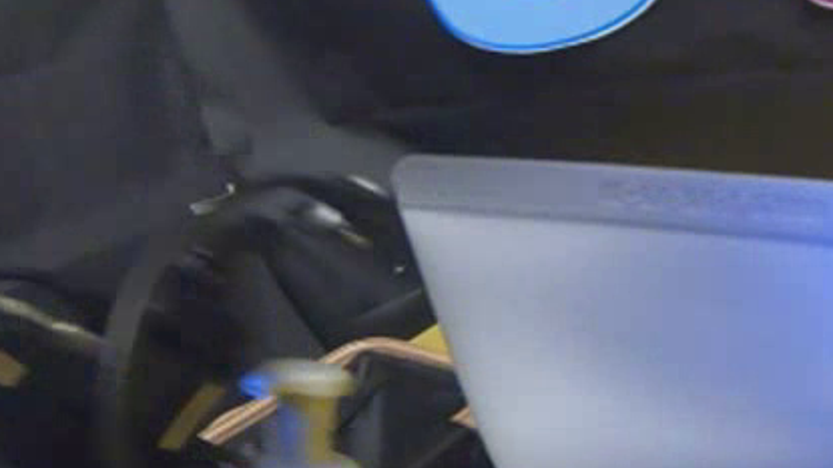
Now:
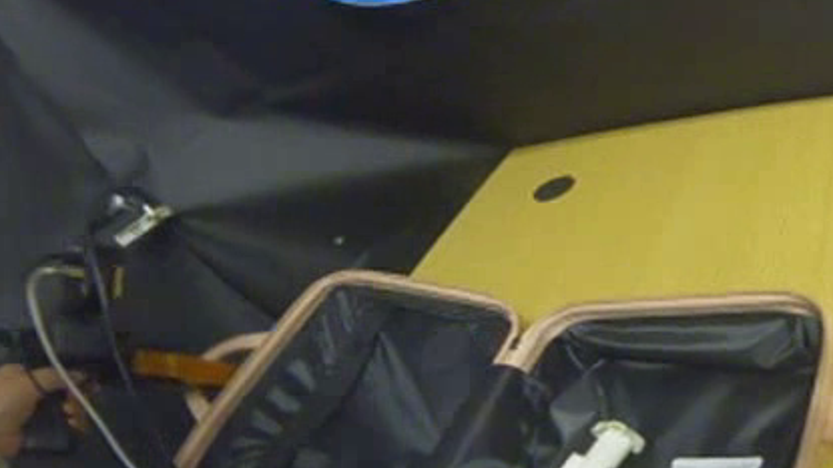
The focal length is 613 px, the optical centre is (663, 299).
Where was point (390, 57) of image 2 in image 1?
[498, 102]
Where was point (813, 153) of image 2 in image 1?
out of view
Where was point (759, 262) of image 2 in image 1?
hidden
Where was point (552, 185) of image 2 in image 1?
hidden
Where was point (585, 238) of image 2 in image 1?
hidden
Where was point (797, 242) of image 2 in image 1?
hidden
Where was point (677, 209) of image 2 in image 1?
hidden
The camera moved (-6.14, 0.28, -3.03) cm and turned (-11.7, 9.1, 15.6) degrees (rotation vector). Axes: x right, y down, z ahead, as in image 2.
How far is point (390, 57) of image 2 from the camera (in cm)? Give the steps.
In image 1: (498, 102)
Lens distortion: too large to triangulate
Depth by eye: about 60.5 cm
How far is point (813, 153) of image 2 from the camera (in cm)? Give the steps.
In image 1: out of view, so can't triangulate
Depth by eye: about 55.8 cm
